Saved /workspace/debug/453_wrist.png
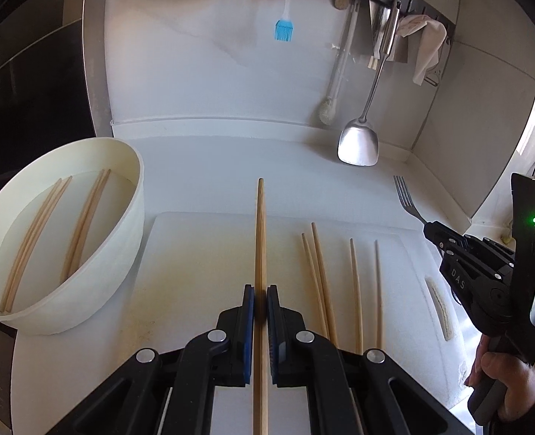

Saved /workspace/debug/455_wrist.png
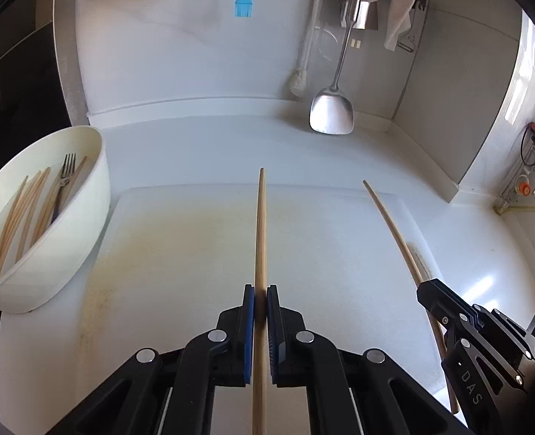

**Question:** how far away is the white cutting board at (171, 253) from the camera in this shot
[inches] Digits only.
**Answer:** 7.8

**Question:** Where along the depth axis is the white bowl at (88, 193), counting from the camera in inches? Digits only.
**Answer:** 6.4

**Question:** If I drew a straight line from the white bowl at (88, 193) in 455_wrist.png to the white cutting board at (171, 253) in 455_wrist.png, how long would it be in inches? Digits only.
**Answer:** 4.0

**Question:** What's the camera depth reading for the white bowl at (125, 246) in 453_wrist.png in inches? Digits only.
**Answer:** 7.0

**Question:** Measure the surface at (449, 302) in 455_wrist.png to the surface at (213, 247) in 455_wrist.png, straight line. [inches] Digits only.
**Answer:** 8.0

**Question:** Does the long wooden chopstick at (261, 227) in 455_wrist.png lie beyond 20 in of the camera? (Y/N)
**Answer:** N

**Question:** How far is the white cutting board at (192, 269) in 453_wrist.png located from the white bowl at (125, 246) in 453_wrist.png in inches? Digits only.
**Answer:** 2.8

